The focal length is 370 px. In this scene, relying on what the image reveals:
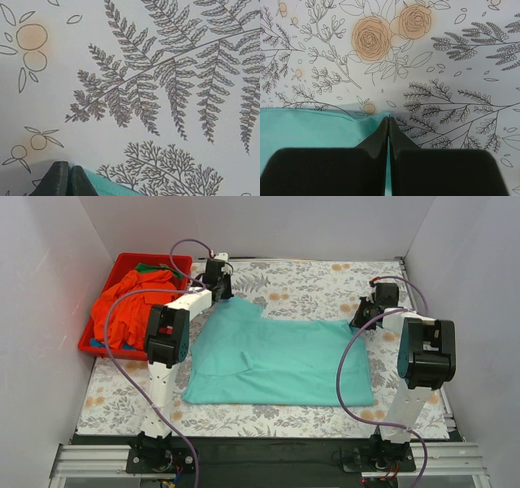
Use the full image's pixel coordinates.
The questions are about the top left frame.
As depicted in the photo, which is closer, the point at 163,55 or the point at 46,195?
the point at 46,195

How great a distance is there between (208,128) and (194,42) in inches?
1.51

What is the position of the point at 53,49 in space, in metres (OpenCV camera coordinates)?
(-0.032, -0.020, 0.152)

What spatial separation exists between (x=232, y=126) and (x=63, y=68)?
0.262 feet

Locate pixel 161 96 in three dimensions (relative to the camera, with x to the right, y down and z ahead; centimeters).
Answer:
(1.3, 0.0, 16.4)

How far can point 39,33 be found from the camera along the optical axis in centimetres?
15.1

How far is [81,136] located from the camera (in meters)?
0.15

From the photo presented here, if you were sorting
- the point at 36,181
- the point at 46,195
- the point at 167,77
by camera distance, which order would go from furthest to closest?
1. the point at 167,77
2. the point at 36,181
3. the point at 46,195

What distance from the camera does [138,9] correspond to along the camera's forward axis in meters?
0.16

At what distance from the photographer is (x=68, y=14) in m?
0.15

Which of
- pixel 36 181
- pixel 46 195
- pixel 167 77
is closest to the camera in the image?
pixel 46 195

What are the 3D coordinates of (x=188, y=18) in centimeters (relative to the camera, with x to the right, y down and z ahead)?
(2.5, -3.5, 17.0)

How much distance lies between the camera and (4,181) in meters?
0.14

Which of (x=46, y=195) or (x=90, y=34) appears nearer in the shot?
(x=46, y=195)

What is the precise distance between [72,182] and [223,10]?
10.6 centimetres

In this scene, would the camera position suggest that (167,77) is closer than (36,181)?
No

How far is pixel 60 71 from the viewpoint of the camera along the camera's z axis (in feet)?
0.50

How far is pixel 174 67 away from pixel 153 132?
3.0cm

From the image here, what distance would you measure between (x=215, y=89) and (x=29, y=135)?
0.08 metres

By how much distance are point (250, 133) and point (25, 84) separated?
0.10 m

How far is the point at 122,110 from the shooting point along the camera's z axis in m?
0.16

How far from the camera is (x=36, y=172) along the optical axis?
0.15 m

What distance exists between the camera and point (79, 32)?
0.16 meters
